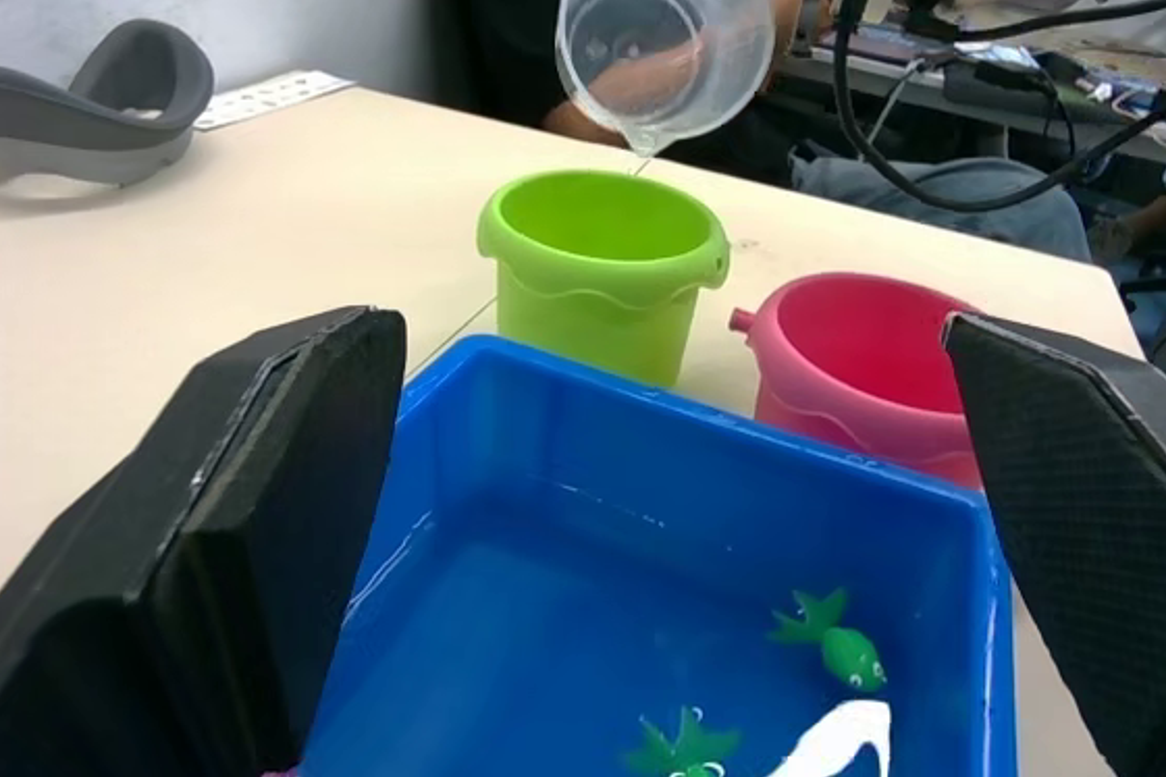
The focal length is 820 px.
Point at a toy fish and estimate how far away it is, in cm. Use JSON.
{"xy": [689, 757], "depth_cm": 24.2}
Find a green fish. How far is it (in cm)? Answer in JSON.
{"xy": [851, 659], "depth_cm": 27.5}
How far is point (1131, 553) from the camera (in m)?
0.065
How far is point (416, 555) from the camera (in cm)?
29.6
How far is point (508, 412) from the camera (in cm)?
31.5
